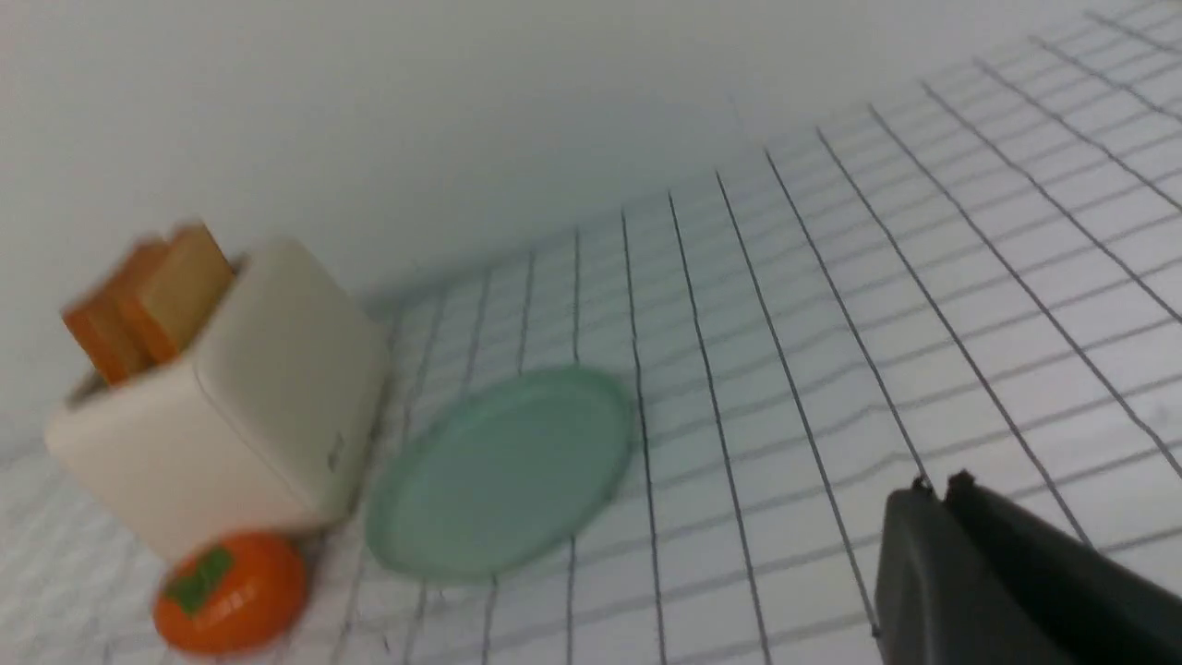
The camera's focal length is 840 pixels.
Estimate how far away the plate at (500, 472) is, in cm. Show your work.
Actual size ≈ 18.6 cm
Opposite edges: (367, 537), (634, 418)
Size in the image = sqrt((634 - 367)^2 + (537 - 418)^2) = 292 px
Distance from the camera = focal length * actual size / size in the image = 840 * 18.6 / 292 = 53.5 cm
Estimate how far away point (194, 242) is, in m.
0.550
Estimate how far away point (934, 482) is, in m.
0.400
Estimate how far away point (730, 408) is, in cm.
50.4
